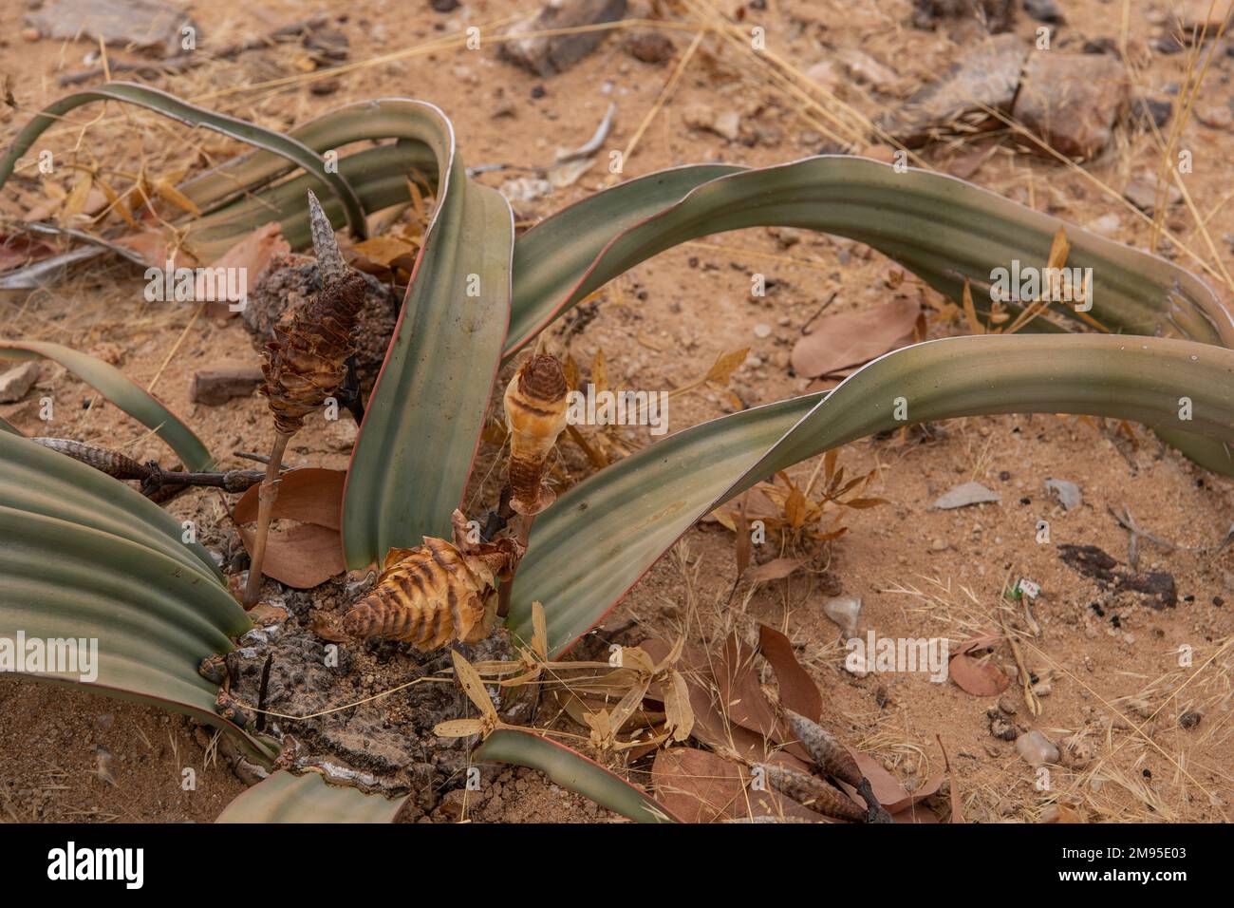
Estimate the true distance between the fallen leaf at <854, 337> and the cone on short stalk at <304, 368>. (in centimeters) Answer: 29.2
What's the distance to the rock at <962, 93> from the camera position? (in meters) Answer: 0.840
